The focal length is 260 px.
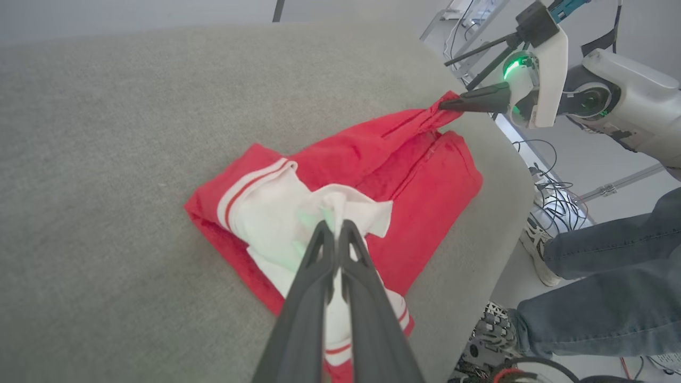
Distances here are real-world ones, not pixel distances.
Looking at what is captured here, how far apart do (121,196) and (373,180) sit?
221 millimetres

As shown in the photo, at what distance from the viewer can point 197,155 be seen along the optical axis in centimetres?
22.4

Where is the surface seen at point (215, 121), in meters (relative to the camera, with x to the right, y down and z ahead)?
(-0.119, -0.058, 0.249)

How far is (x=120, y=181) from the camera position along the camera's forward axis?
0.189 m

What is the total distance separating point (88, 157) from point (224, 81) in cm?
14.4

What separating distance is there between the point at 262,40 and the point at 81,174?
27.0cm

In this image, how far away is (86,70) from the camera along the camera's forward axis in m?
0.227

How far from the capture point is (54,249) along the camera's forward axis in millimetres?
155

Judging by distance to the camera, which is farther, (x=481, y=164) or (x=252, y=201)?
(x=481, y=164)

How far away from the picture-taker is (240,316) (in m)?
0.185

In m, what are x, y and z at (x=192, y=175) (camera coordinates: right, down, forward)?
(-0.120, -0.006, 0.214)

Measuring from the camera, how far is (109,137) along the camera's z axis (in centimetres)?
20.1

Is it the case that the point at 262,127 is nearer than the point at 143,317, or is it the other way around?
the point at 143,317

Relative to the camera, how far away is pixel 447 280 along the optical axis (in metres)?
0.305

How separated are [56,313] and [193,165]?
0.412ft

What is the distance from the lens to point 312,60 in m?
0.374

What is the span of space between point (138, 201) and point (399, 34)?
613 millimetres

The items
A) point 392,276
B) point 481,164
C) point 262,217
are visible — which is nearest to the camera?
point 262,217

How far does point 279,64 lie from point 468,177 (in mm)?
301

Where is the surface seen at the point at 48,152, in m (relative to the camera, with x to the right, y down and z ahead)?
(-0.208, -0.021, 0.178)

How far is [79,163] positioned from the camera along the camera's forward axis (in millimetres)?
183

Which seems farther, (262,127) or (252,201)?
(262,127)

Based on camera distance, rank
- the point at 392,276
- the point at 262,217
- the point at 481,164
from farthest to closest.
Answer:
1. the point at 481,164
2. the point at 392,276
3. the point at 262,217
